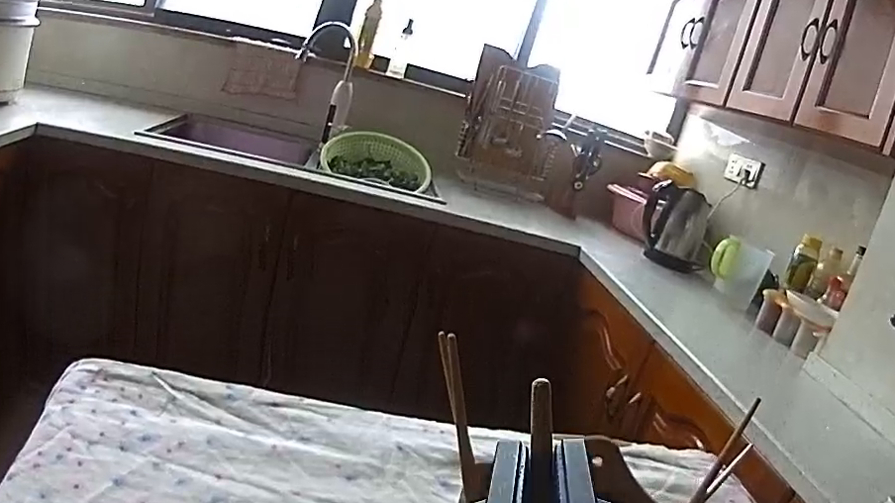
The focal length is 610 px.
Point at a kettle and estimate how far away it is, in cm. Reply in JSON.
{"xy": [675, 217], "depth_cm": 166.1}
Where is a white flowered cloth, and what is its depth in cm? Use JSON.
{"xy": [158, 502], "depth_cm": 40.5}
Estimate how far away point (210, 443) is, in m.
0.50
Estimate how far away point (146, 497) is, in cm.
40.4
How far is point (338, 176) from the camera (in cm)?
145.9
